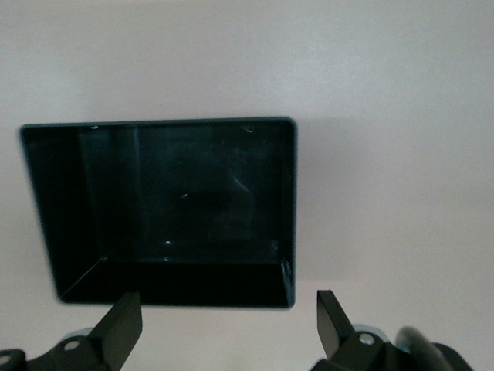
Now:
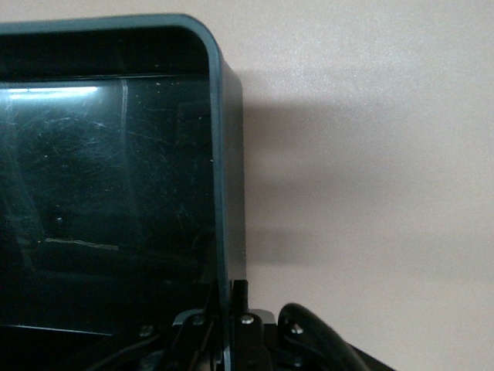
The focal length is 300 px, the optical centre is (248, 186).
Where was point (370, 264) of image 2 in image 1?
[352, 206]
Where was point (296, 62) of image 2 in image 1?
[316, 113]
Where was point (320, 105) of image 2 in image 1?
[327, 132]
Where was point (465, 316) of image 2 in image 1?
[398, 230]
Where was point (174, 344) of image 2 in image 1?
on the gripper
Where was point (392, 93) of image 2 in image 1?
[358, 126]
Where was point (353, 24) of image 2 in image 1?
[340, 97]
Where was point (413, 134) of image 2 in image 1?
[368, 143]
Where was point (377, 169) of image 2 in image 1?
[353, 160]
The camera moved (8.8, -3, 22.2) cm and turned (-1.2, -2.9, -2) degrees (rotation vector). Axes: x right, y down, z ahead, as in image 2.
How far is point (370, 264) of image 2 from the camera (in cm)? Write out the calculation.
Same point in image 1: (352, 206)
Lens distortion: small
Without the rotation = (352, 206) rotated by (1.2, 2.9, 2) degrees = (369, 204)
Disparity in y = 204 − 264 = -60 px
Pixels from centre = 204 − 186 = 18 px
Depth = (focal length × move down − pixels from centre × move ahead) ÷ disparity = (300 × (-3) − 18 × 22.2) ÷ (-60) = (-900 − 399.6) ÷ (-60) = -1299.6 ÷ (-60) = 21.7 cm
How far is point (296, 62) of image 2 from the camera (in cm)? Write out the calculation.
Same point in image 1: (316, 113)
Lens distortion: small
Without the rotation = (316, 113) rotated by (1.2, 2.9, 2) degrees = (335, 108)
Disparity in y = 108 − 62 = 46 px
Pixels from centre = 108 − 186 = -78 px
Depth = (focal length × move down − pixels from centre × move ahead) ÷ disparity = (300 × (-3) − (-78) × 22.2) ÷ 46 = (-900 − (-1731.6)) ÷ 46 = 831.6 ÷ 46 = 18.1 cm
